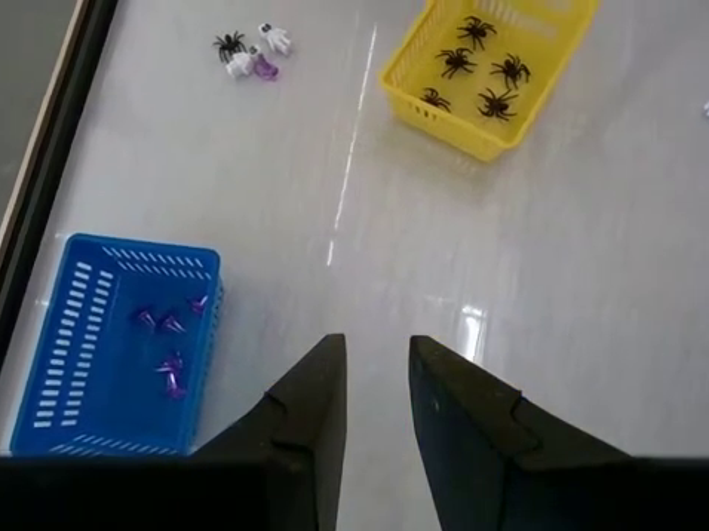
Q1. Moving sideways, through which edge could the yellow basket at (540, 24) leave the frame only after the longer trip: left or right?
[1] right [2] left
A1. [2]

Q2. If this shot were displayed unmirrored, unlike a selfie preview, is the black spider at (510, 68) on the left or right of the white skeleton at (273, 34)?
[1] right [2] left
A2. [1]

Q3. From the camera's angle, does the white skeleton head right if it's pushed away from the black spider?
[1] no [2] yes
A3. [1]

